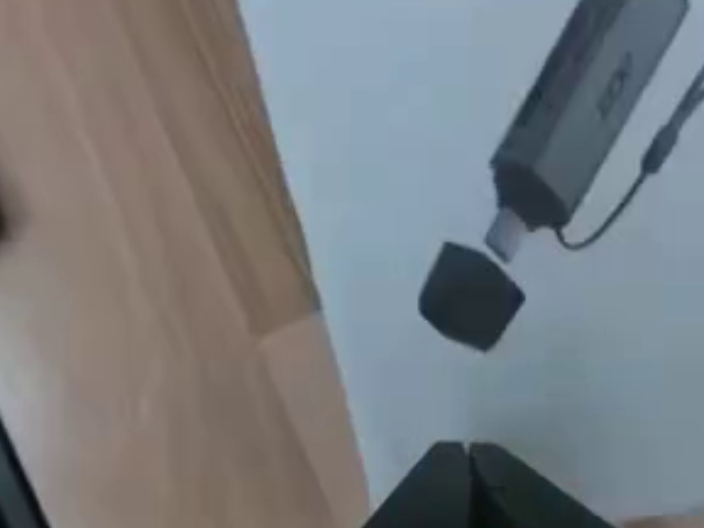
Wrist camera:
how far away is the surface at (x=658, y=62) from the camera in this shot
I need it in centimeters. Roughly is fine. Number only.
10

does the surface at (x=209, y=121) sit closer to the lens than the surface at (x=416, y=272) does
No.

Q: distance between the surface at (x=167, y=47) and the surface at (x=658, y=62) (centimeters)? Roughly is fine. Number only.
8

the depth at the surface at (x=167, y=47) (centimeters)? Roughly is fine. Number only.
14

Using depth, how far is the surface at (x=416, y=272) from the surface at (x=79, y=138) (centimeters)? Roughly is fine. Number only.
7

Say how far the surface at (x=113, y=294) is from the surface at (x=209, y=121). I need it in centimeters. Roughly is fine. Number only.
3

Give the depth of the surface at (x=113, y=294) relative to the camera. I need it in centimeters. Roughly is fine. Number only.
14

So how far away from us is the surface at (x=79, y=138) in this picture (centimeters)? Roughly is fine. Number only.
14

